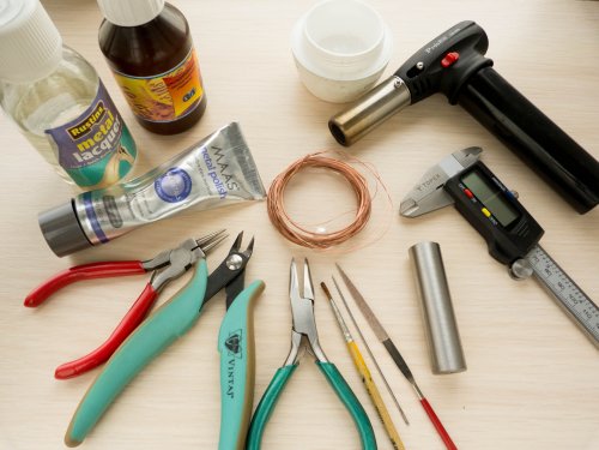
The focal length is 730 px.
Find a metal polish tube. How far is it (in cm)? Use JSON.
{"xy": [158, 195], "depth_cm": 43.1}
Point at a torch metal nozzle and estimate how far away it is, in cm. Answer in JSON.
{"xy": [370, 111], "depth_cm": 45.3}
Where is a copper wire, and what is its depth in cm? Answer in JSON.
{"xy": [301, 229], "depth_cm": 43.6}
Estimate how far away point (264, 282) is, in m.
0.419
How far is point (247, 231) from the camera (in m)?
0.438
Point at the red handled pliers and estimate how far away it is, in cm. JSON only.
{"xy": [143, 303], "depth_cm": 41.0}
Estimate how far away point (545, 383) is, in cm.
40.6
